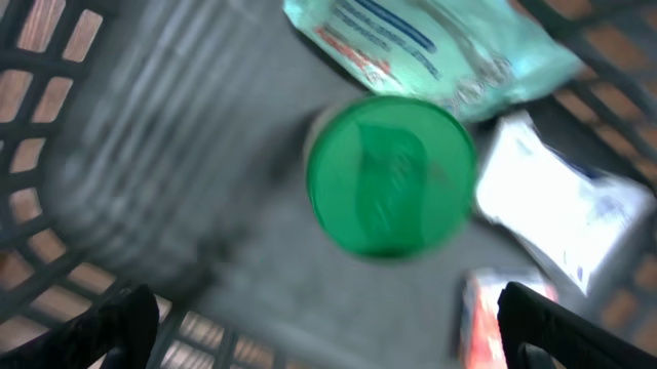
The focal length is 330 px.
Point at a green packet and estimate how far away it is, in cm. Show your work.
Pixel: (457, 52)
Edges: (339, 61), (580, 61)
Size in pixels = 580 - 339 = 241 px
Real size ≈ 10.8 cm
Depth = focal length * real size / size in pixels = 330 * 10.8 / 241 = 14.8 cm
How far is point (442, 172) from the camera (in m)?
0.124
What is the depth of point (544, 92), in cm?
15.2
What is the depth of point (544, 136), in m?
0.192
